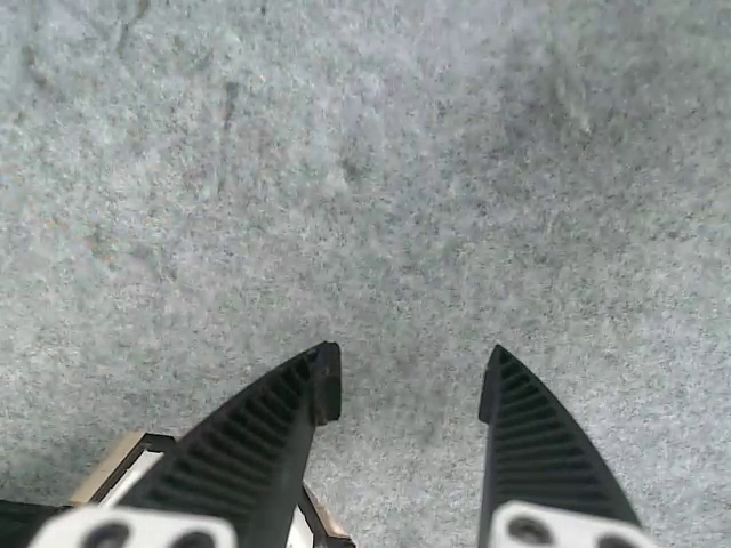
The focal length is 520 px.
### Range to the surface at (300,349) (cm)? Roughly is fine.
23 cm

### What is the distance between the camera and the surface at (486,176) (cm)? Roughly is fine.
21 cm

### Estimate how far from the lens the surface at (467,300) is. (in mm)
226 mm

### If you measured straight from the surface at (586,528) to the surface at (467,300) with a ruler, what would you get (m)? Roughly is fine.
0.16 m

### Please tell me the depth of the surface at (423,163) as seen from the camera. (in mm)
206 mm

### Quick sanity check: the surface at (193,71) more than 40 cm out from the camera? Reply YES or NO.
NO

